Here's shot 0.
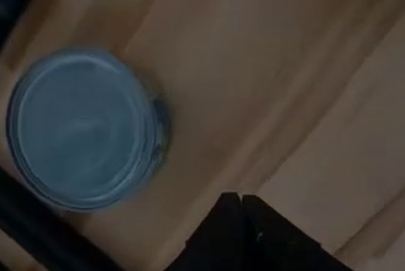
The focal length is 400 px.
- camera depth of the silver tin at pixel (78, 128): 22 centimeters
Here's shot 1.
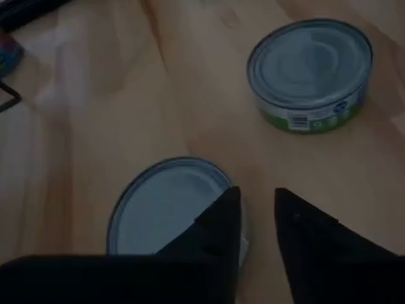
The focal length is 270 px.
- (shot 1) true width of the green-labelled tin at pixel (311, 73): 8 centimeters
